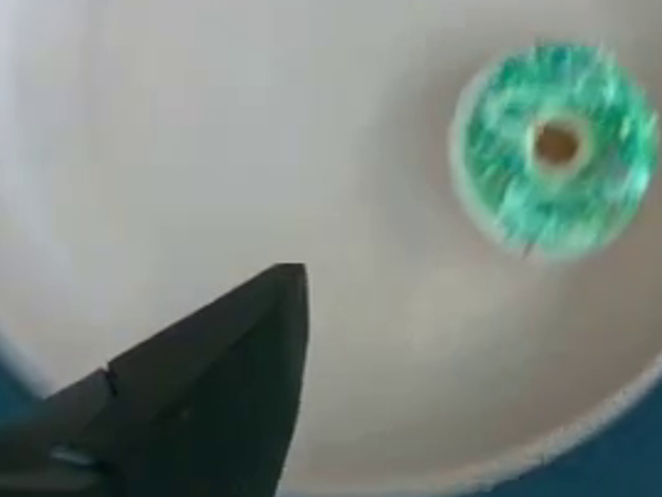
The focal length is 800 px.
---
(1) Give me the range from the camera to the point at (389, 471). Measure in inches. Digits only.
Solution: 7.2
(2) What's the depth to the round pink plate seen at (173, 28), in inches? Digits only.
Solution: 7.7
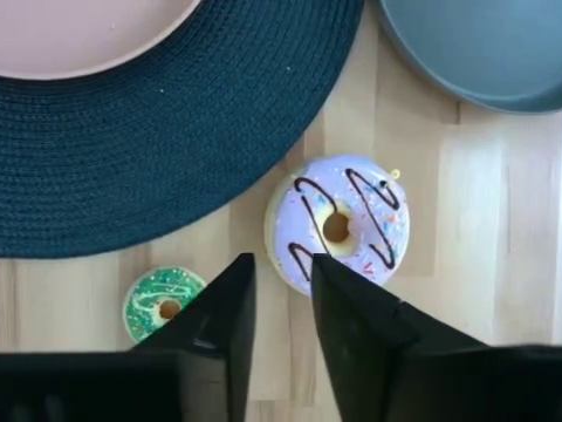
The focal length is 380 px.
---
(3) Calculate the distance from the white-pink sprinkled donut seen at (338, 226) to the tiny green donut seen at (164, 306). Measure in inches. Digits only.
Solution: 4.2
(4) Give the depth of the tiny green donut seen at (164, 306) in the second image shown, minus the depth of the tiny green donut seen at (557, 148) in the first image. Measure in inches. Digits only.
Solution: 1.2
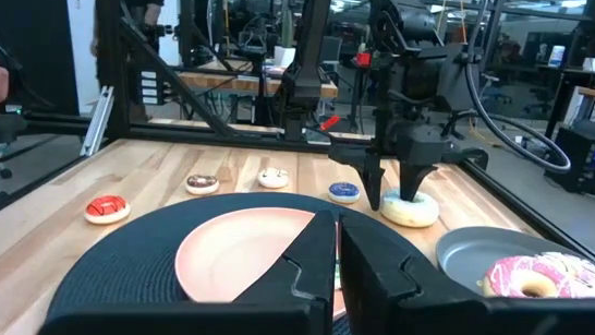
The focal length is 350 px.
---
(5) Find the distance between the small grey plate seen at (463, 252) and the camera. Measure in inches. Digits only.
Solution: 17.0
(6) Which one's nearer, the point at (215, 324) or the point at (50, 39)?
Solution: point at (215, 324)
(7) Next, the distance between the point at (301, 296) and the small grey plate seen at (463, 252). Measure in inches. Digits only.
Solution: 17.0
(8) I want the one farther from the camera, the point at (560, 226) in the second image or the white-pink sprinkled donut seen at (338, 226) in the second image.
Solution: point at (560, 226) in the second image
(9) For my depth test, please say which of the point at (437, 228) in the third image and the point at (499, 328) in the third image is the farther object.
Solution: point at (437, 228) in the third image
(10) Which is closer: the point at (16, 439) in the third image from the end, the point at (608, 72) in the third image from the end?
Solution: point at (16, 439) in the third image from the end
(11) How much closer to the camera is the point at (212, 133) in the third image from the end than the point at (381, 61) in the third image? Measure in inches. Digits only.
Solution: 10.5
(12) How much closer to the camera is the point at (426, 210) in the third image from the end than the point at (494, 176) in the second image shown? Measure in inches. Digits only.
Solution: 2.3
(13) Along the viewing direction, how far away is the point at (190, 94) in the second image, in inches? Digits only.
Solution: 8.4
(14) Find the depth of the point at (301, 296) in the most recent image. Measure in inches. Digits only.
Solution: 2.3
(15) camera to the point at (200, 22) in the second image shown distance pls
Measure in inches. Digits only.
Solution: 8.4
